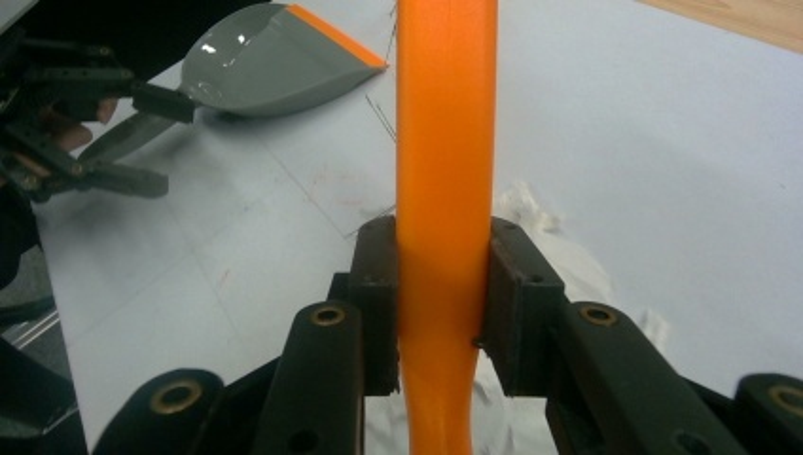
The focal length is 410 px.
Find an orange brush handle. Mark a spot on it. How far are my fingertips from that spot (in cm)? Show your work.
Where the fingertips would meet: at (433, 251), depth ≈ 11.2 cm
Orange brush handle: at (447, 27), depth ≈ 8.4 cm
Forward = object depth − fingertip depth = 8.4 − 11.2 = -2.8 cm
Right of the fingertips ≈ 0.1 cm
Down from the fingertips ≈ -4.7 cm
Total distance = √(forward² + right² + down²) = √((-2.8)² + 0.1² + (-4.7)²) = 5.5 cm
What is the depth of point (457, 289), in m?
0.092
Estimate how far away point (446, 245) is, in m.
0.091
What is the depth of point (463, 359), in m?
0.096
